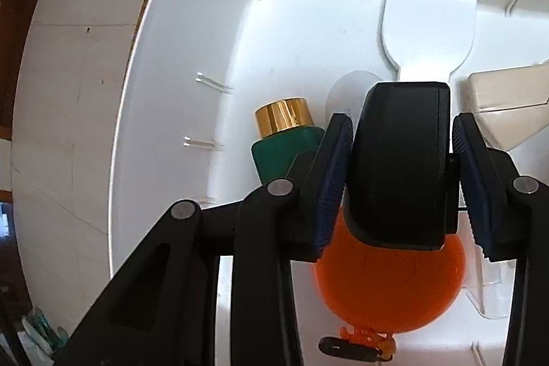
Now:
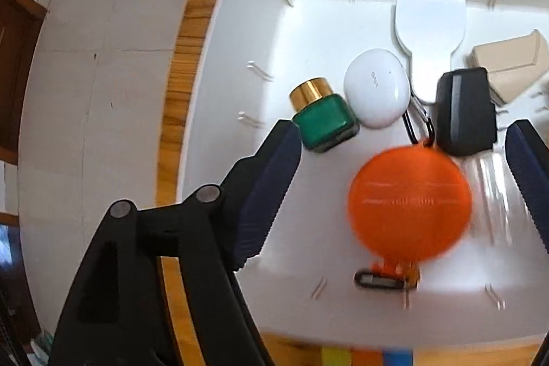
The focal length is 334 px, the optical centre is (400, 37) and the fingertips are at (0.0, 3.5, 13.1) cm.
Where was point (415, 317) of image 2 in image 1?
out of view
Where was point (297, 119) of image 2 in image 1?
[257, 148]
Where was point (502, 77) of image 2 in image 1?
[503, 118]
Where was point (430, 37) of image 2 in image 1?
[426, 47]
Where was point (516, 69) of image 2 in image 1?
[523, 108]
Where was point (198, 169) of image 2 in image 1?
[131, 197]
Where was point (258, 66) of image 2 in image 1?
[213, 75]
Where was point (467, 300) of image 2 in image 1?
[450, 361]
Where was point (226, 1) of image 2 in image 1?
out of view
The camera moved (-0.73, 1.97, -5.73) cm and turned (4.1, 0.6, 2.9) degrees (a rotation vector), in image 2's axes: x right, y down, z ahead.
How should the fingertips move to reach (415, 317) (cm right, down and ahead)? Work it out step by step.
Match in image 1: out of view, so can't triangulate
Estimated depth ≈ 14.1 cm
Right of the camera ≈ 0.9 cm
Down from the camera ≈ 16.0 cm
Offset = (right, down, depth) - fingertips = (0.9, 16.0, 14.1) - (0.0, 3.5, 13.1) = (0.9, 12.5, 1.0) cm
Is that point where the fingertips would close? no
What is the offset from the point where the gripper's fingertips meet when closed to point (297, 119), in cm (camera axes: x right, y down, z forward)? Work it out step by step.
Match in image 1: (257, 148)
Lens distortion: too large to triangulate
Estimated depth ≈ 20.0 cm
Right of the camera ≈ -6.5 cm
Down from the camera ≈ 5.2 cm
Offset = (right, down, depth) - fingertips = (-6.5, 5.2, 20.0) - (0.0, 3.5, 13.1) = (-6.5, 1.7, 6.9) cm
Is that point where the fingertips would close? no
